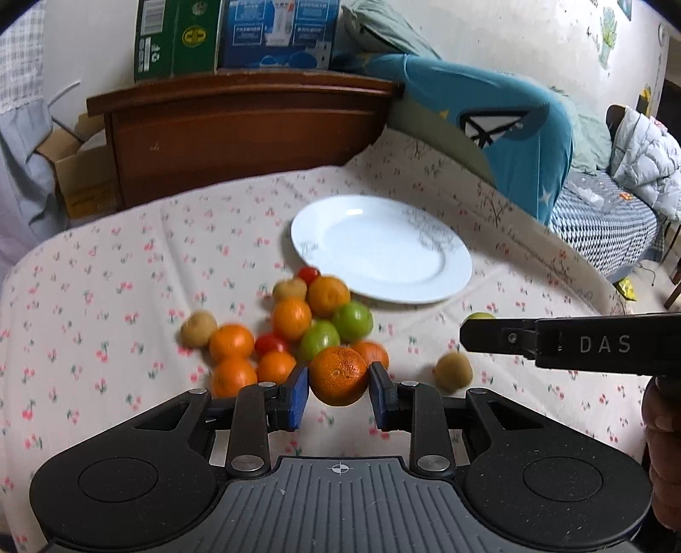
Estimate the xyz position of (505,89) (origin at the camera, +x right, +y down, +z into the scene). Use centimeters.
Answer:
(20.7, -25.7, 29.8)

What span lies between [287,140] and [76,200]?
0.42m

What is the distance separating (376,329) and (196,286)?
165 millimetres

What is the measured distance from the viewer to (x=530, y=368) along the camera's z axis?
0.24 m

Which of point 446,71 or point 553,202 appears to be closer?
point 553,202

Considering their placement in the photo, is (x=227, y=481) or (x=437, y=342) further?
(x=437, y=342)

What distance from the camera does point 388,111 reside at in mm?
500

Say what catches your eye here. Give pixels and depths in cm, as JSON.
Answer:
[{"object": "teal pillow", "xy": [502, 127], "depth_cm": 32.0}, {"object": "empty white plate", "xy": [447, 277], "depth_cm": 31.6}, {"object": "black bar", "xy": [566, 343], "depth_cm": 9.6}, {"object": "wooden headboard", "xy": [242, 127], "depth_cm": 40.5}, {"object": "kiwi", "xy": [453, 371], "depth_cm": 21.3}, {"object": "cherry-print cloth", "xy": [106, 306], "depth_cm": 23.3}]

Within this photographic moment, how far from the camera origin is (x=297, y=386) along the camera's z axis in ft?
0.40

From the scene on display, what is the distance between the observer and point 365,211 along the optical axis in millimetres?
402

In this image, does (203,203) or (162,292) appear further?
(203,203)

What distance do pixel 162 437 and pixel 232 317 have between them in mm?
193

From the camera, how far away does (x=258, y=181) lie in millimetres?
437

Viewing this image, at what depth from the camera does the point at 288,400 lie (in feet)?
0.35

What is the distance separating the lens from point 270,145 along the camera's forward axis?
446 millimetres

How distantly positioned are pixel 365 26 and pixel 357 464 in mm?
662

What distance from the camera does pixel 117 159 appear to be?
1.120ft

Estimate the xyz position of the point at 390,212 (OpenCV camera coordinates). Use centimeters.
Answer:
(6.5, -10.8, 40.8)
